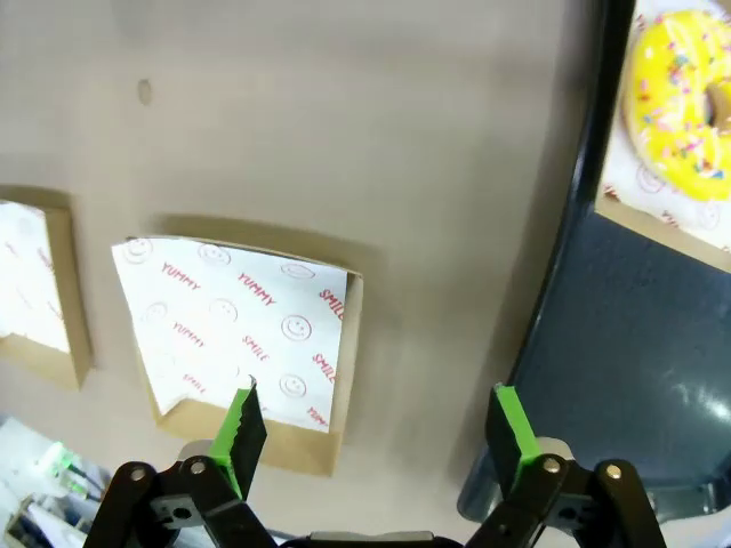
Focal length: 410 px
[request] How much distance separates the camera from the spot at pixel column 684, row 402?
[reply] 0.221 m or so.
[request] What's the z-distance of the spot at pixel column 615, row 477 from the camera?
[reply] About 0.080 m.
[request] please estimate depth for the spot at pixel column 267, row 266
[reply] The camera is 0.211 m from the spot at pixel column 267, row 266.
